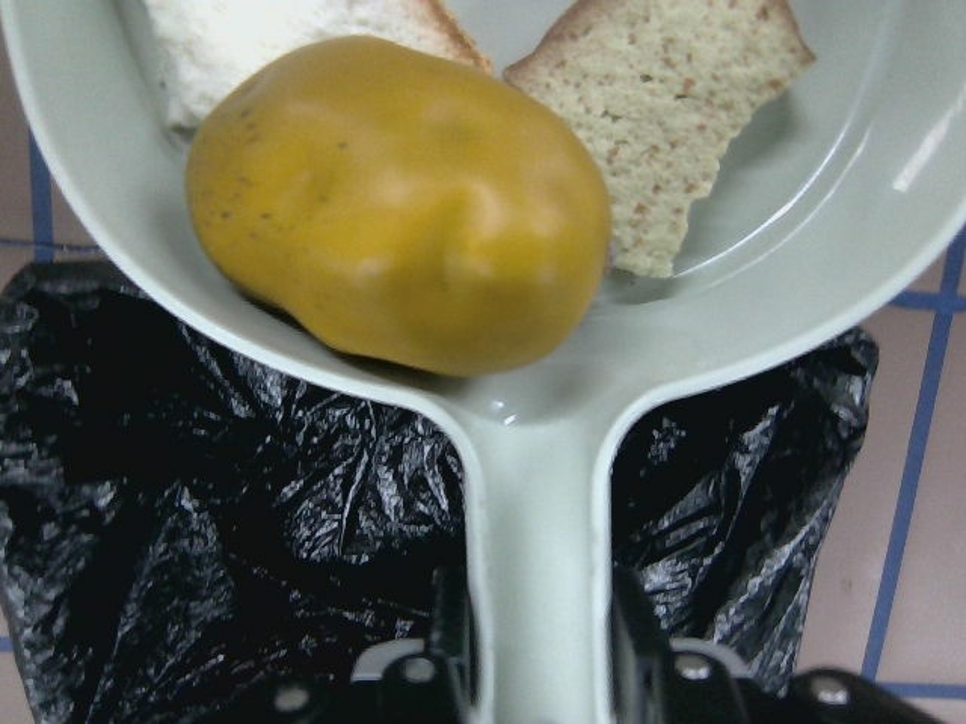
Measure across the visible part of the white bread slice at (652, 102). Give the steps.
Actual span ~ 5.9 cm
Edges: (548, 34), (725, 150)
Span in the image = sqrt((725 - 548)**2 + (150 - 34)**2) = 212 px
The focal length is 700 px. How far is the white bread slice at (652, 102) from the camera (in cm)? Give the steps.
Distance = focal length * actual span / span in the image = 700 * 5.9 / 212 = 19.5 cm
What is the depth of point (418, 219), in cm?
13.9
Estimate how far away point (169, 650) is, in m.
0.310
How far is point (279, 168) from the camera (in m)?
0.148
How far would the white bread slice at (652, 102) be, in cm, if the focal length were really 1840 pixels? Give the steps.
Distance = focal length * actual span / span in the image = 1840 * 5.9 / 212 = 51.2 cm
